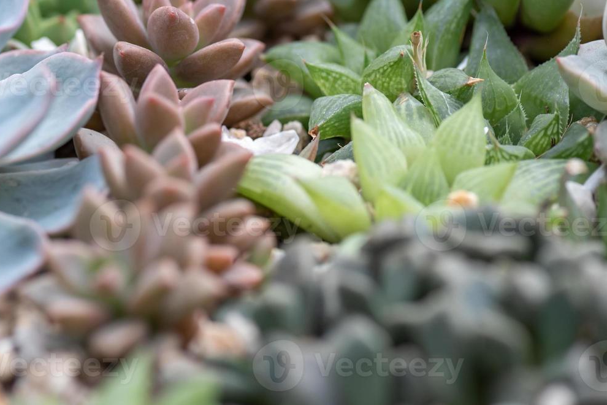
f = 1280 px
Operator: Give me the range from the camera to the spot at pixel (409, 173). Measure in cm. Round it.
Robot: 25
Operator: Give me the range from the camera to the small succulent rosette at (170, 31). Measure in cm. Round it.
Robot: 27
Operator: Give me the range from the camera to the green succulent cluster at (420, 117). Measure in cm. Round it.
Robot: 27
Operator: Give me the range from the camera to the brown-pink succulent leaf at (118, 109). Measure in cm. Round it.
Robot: 26
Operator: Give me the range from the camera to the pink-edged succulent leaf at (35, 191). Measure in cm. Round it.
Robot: 26
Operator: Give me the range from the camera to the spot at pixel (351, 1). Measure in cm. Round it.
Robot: 33
